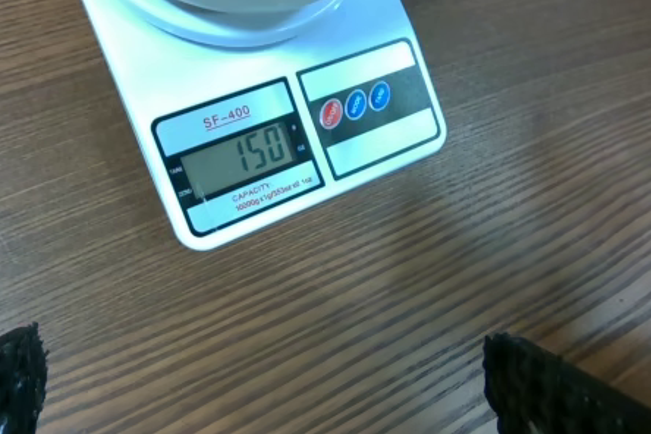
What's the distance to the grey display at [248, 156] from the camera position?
About 21.8 centimeters.

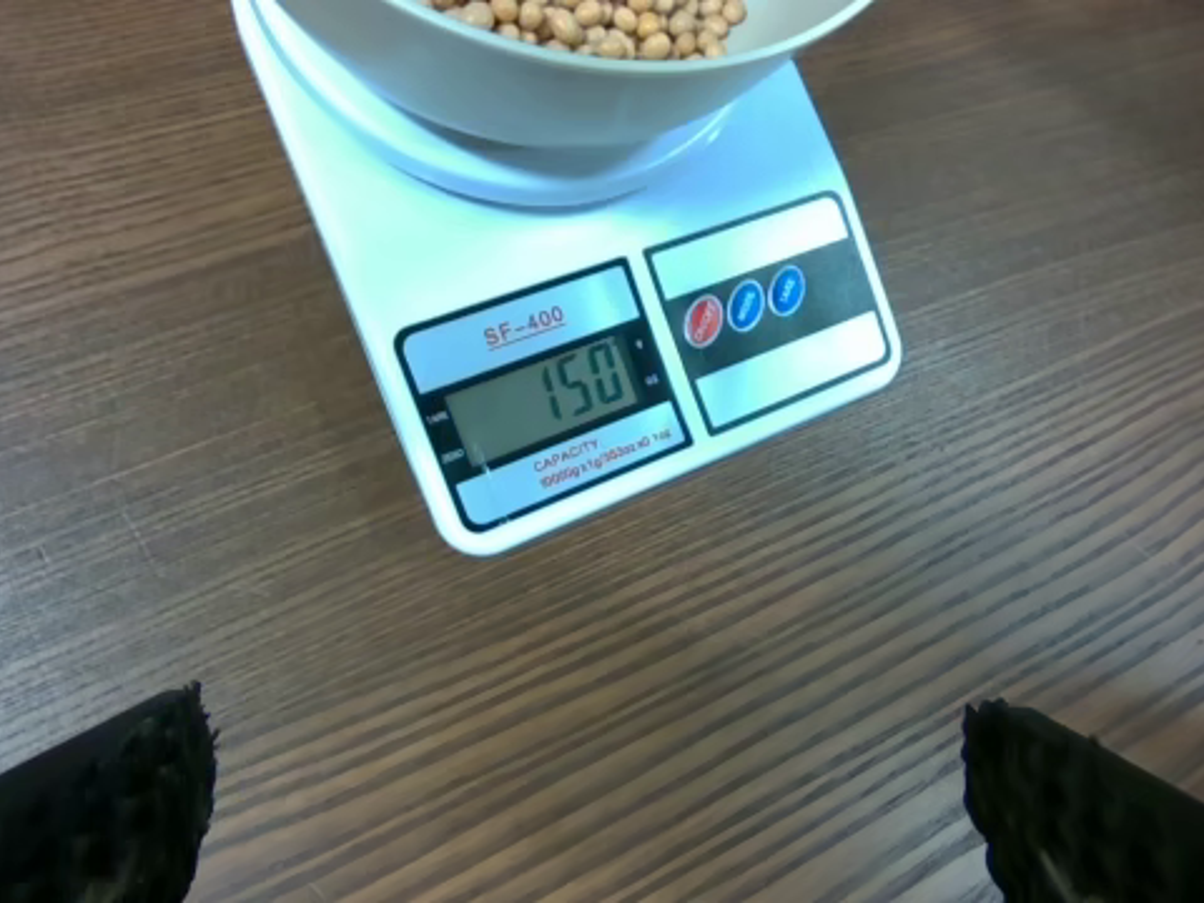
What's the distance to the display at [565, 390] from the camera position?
About 21.8 centimeters.

